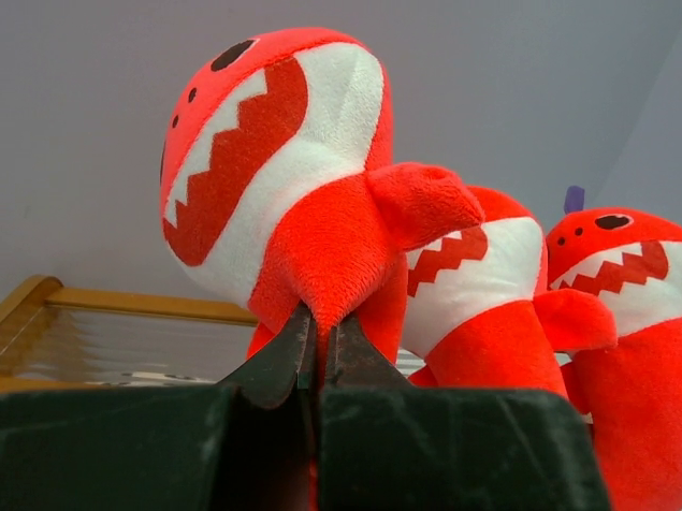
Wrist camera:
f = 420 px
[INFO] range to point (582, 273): 26.6cm
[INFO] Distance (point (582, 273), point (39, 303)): 36.7cm
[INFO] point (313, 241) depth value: 13.0cm
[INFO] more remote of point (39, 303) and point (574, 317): point (39, 303)
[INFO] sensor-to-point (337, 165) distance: 14.4cm
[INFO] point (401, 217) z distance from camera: 13.4cm
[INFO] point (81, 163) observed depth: 31.3cm
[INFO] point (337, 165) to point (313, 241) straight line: 3.1cm
